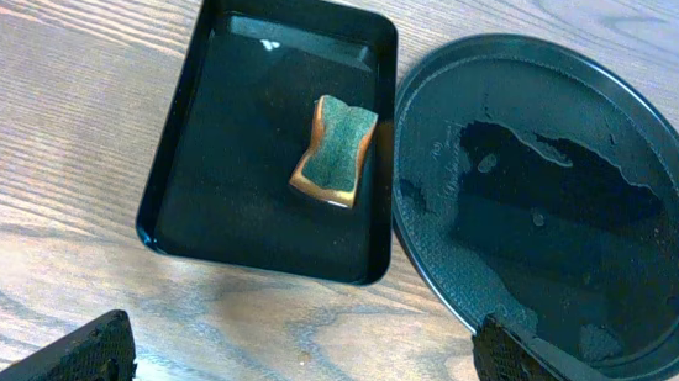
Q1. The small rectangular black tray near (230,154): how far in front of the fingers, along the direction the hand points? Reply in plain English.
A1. Along the gripper's pointing direction, the small rectangular black tray lies ahead of the fingertips by 25.6 cm.

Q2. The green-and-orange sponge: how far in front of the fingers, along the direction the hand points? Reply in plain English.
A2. Along the gripper's pointing direction, the green-and-orange sponge lies ahead of the fingertips by 24.2 cm.

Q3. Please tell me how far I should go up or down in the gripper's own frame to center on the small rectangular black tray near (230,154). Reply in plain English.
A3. The TCP, moving up or down in the end effector's frame to center on the small rectangular black tray near (230,154), needs to go 5.2 cm down.

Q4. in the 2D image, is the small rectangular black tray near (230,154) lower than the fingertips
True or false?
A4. False.

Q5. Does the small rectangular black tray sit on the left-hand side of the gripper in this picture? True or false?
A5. True.

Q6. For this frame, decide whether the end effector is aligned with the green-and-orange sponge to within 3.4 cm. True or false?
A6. False.

